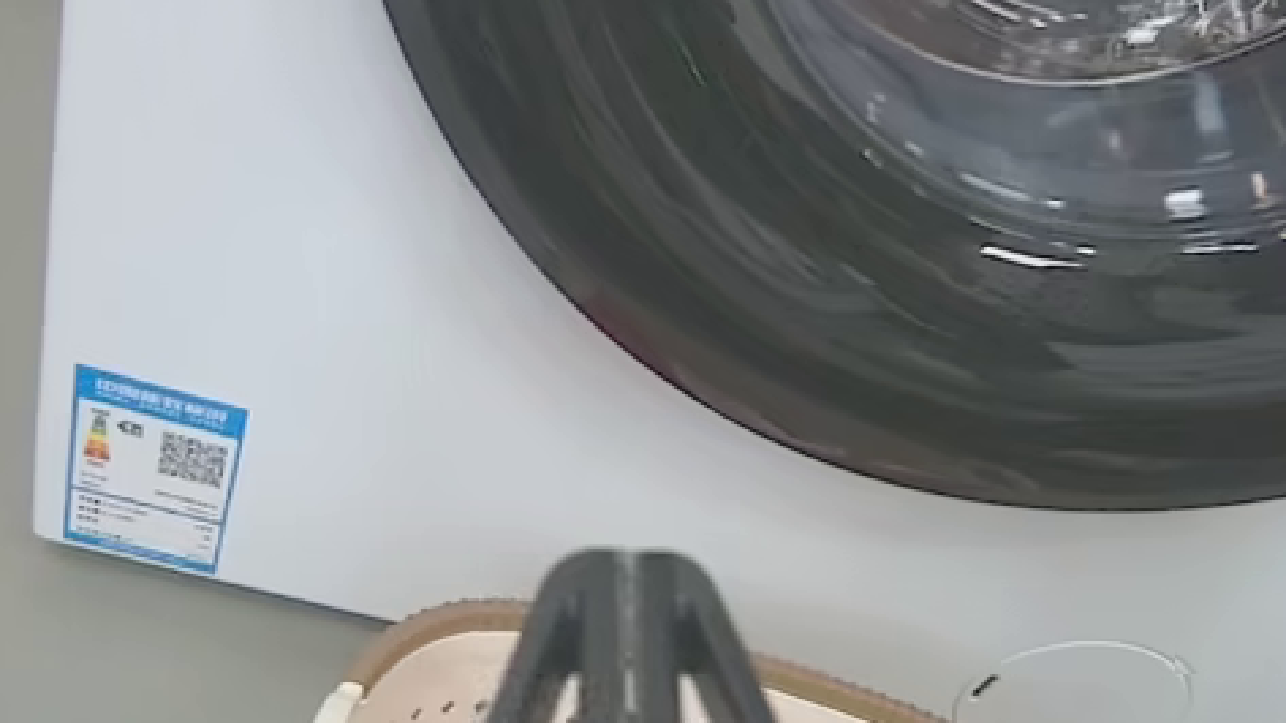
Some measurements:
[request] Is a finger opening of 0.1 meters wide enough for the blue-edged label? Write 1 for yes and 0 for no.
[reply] 1
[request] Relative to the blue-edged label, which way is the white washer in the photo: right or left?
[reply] right
